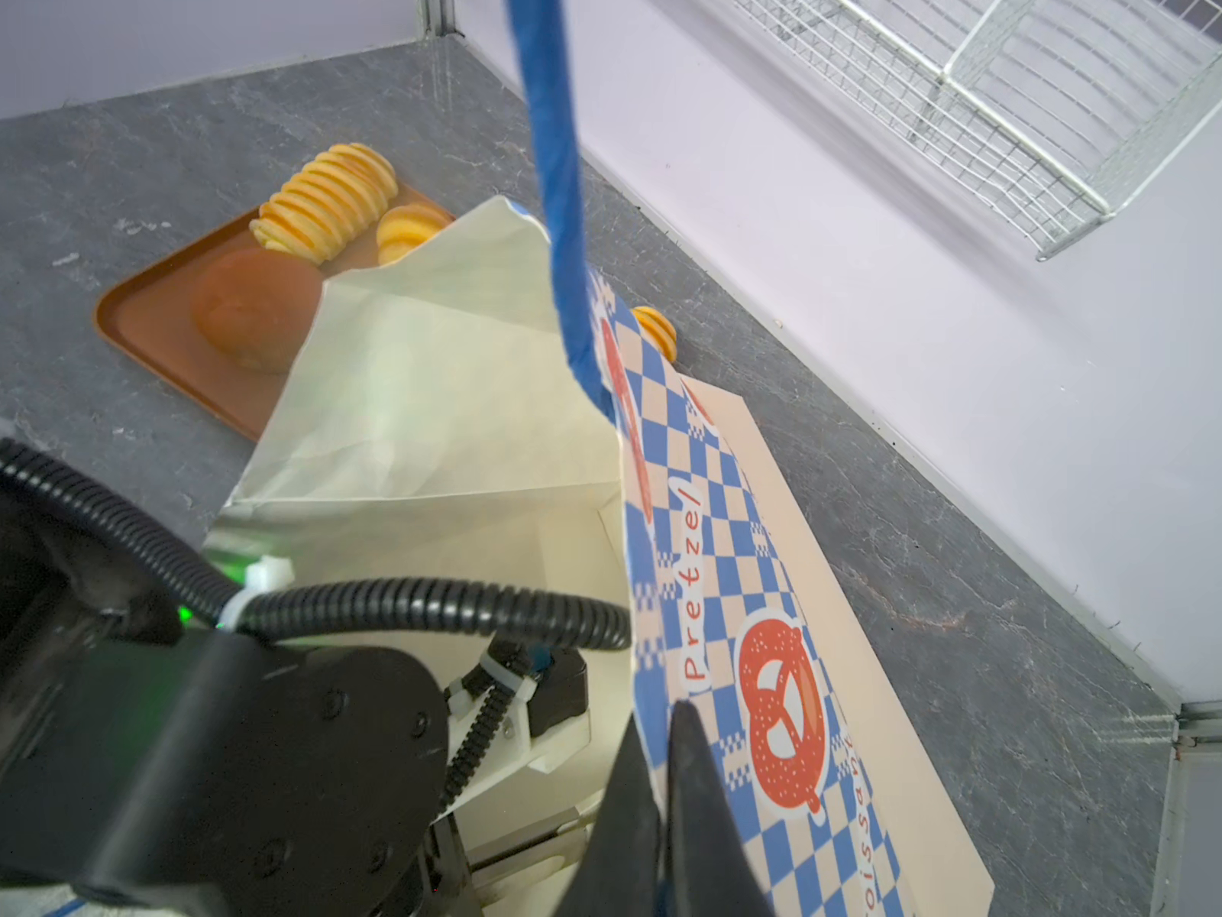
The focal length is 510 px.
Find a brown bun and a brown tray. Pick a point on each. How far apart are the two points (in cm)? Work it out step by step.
Brown bun: at (257, 294), depth ≈ 38.0 cm
Brown tray: at (144, 310), depth ≈ 39.9 cm
Offset across the image ≈ 10.2 cm
Depth offset = 39.9 − 38.0 = 1.9 cm
Total distance = √(offset across the image² + depth offset²) = √(10.2² + 1.9²) = 10.4 cm
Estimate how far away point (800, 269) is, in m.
0.563
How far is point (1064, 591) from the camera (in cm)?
54.3
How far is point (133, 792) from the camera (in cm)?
8.9
